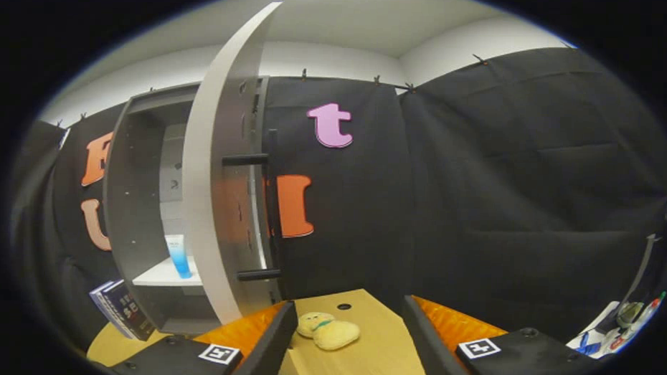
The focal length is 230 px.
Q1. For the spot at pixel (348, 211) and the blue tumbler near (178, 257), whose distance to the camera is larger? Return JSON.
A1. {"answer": "spot at pixel (348, 211)"}

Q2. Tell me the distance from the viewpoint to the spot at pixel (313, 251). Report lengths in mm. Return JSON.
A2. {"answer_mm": 1024}

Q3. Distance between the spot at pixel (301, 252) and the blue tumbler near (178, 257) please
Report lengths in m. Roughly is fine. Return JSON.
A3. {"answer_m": 0.64}

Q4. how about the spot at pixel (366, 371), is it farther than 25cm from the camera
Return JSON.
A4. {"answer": true}

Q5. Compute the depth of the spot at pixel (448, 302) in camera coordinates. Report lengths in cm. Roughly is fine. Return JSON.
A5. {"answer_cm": 96}

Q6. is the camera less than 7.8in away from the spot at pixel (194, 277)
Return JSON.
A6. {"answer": false}

